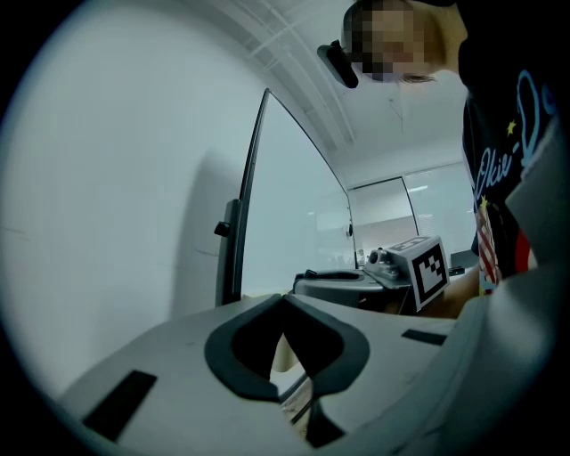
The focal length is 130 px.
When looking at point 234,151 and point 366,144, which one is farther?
point 366,144

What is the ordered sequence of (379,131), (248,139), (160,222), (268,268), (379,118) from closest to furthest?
(268,268) < (160,222) < (248,139) < (379,118) < (379,131)

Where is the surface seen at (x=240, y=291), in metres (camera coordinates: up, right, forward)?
(-0.112, -0.077, 0.215)

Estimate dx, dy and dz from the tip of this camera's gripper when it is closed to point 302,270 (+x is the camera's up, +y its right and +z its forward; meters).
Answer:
(-0.078, 0.044, 0.288)

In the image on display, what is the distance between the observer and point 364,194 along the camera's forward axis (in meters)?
1.976

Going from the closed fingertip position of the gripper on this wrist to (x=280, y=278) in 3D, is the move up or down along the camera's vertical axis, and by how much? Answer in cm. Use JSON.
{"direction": "down", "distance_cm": 7.1}

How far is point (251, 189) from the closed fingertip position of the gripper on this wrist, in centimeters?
22.8

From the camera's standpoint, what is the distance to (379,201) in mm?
1827

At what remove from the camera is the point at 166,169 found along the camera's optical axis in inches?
14.11

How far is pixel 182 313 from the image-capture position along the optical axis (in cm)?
33.3

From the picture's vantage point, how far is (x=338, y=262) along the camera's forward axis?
2.310ft

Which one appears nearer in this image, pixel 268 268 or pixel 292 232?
pixel 268 268

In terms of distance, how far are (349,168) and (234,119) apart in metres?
2.135

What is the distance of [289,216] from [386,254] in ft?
0.876

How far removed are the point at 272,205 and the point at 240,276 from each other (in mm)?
183

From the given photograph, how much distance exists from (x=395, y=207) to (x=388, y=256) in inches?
85.45

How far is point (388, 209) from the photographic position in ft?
5.698

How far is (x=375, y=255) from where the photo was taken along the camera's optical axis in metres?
0.172

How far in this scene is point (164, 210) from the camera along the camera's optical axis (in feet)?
1.151

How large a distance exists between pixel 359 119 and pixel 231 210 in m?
2.762

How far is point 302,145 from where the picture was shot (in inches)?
20.74

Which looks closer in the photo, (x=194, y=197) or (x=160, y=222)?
(x=160, y=222)

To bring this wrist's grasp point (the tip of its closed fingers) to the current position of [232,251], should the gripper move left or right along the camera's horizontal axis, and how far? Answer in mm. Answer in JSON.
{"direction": "left", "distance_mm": 95}

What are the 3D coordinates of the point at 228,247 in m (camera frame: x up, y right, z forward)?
(-0.032, -0.093, 0.209)

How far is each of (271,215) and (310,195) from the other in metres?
0.255

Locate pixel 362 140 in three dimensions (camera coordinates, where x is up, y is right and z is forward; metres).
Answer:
(1.629, 1.431, 2.050)

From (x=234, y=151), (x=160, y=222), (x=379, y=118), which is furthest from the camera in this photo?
(x=379, y=118)
